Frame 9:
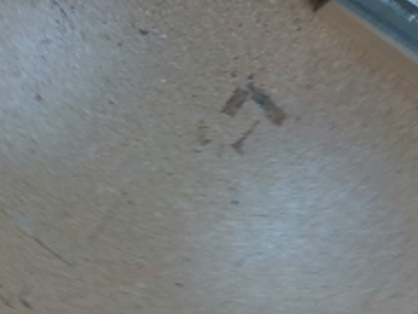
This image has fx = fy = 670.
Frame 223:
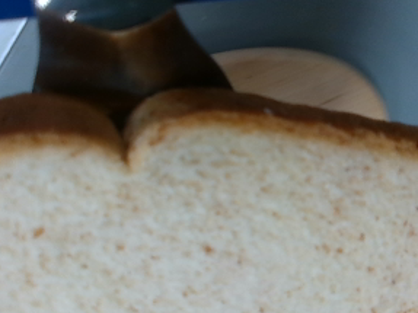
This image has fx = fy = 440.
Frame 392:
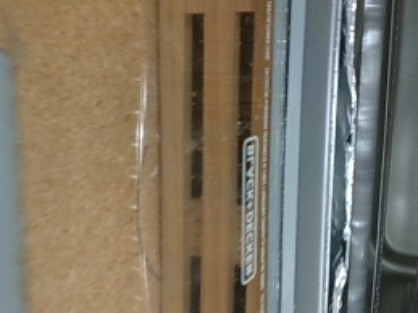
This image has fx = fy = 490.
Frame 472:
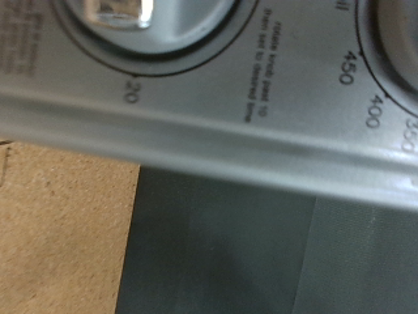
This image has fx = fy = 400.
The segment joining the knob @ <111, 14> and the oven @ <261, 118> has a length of 33 millimetres.
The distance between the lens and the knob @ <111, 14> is 61 millimetres.
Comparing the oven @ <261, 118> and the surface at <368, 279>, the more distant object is the surface at <368, 279>.
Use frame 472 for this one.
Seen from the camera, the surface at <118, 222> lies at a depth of 408 millimetres.
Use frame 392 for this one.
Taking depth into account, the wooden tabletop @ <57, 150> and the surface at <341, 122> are 124 millimetres apart.
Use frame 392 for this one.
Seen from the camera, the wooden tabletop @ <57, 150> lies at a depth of 181 millimetres.
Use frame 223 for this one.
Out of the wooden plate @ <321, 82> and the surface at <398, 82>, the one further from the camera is the surface at <398, 82>.
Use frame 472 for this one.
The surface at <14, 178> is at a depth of 234 millimetres.
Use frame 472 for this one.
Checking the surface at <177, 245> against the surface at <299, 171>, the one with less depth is the surface at <299, 171>.
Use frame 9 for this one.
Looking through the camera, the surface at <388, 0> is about 420 millimetres away.
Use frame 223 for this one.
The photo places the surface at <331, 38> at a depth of 174 millimetres.
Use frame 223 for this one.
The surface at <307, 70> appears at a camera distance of 163 millimetres.
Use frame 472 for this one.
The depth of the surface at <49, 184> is 270 millimetres.
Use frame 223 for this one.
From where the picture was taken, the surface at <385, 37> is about 177 millimetres away.
